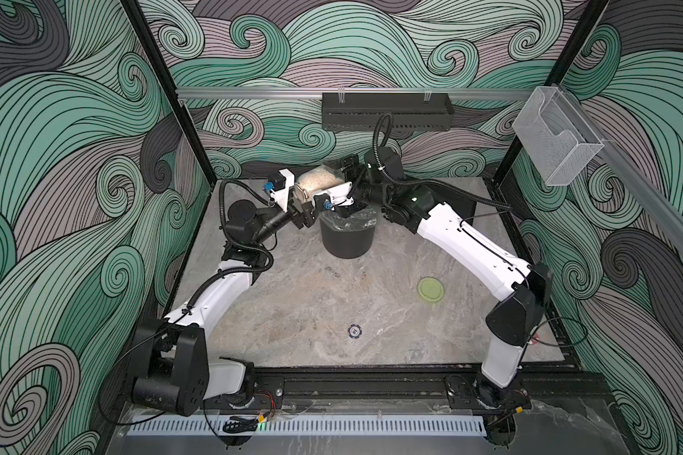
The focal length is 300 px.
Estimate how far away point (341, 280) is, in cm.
95.4
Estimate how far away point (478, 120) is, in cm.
106.9
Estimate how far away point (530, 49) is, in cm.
88.4
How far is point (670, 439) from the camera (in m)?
0.62
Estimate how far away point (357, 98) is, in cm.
96.3
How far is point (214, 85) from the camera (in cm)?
96.9
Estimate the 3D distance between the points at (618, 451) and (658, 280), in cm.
40.2
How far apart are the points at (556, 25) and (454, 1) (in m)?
0.30
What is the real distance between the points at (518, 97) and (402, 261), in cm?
66.1
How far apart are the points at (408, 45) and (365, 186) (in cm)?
51.2
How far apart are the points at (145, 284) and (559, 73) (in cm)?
137.5
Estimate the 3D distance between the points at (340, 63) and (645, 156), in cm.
78.9
